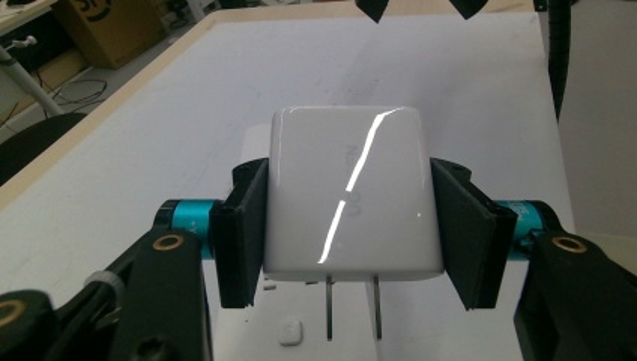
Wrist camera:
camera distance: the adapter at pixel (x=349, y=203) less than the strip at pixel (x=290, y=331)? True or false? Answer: True.
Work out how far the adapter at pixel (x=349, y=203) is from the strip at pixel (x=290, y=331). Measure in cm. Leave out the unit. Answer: 11.3
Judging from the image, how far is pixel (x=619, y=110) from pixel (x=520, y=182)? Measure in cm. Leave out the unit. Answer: 126.7
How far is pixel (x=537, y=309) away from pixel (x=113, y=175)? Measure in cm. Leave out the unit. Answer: 37.9
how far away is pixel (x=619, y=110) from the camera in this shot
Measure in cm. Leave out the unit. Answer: 111.8
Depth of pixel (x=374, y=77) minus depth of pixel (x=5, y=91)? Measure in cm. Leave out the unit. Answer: -100.3
